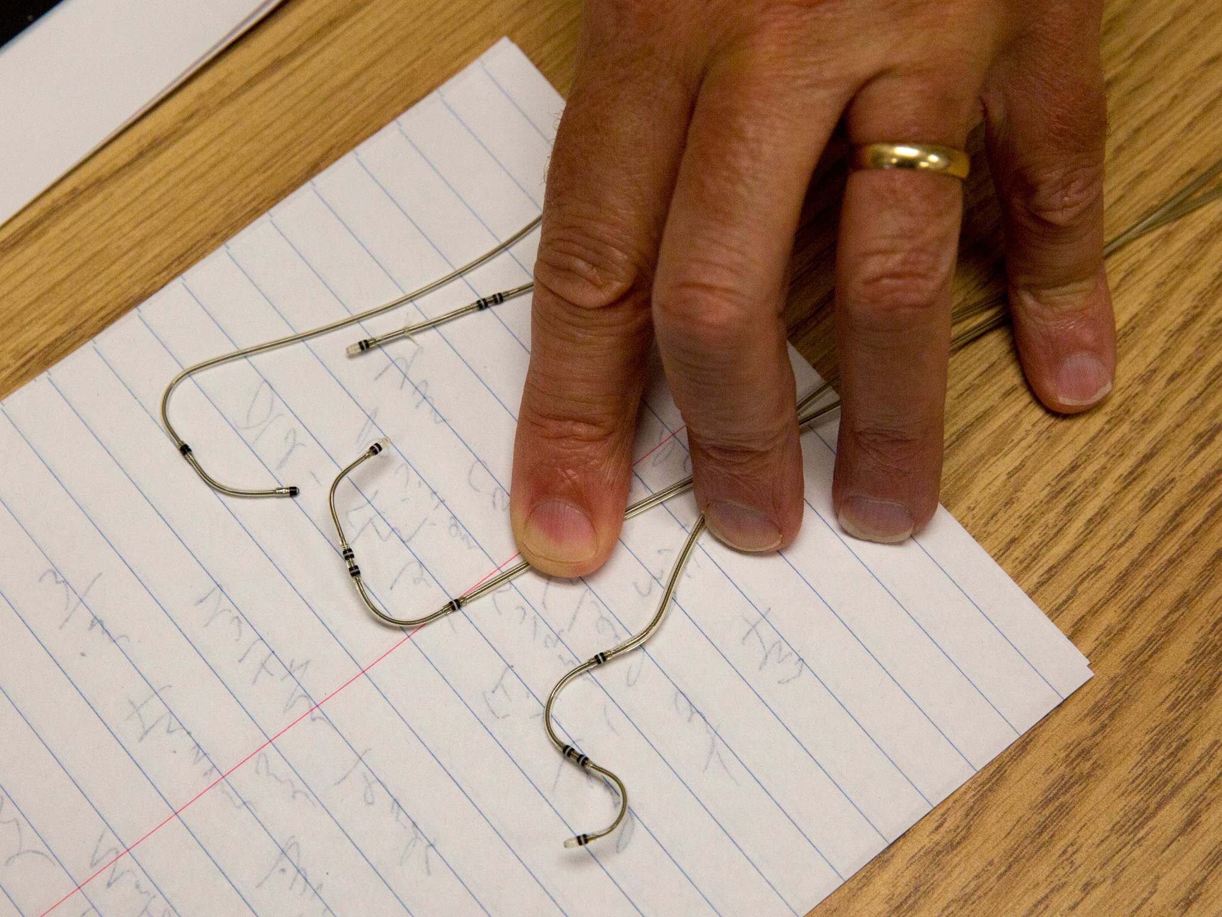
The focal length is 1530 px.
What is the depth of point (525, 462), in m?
0.303
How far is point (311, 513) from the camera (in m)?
0.309
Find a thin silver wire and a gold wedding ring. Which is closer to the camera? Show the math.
Thin silver wire: pixel (304, 338), depth ≈ 31.7 cm
Gold wedding ring: pixel (912, 158), depth ≈ 26.9 cm
Depths: 26.9 < 31.7
Closer to the camera: gold wedding ring
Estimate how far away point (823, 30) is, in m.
0.269
